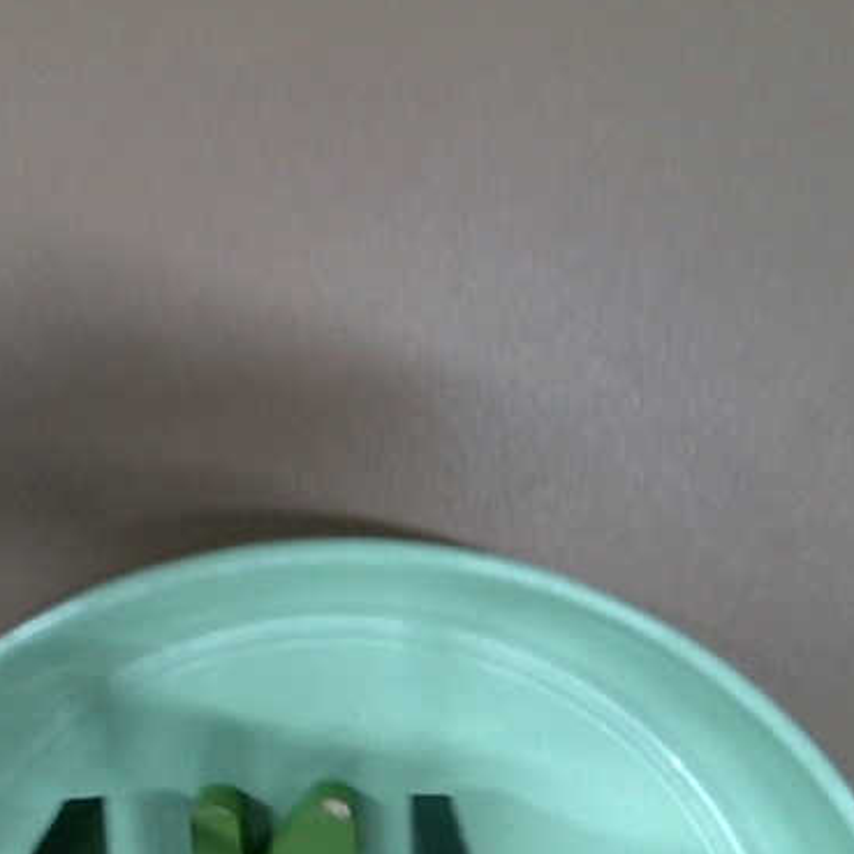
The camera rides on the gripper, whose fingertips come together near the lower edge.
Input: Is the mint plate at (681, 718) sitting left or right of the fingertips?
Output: right
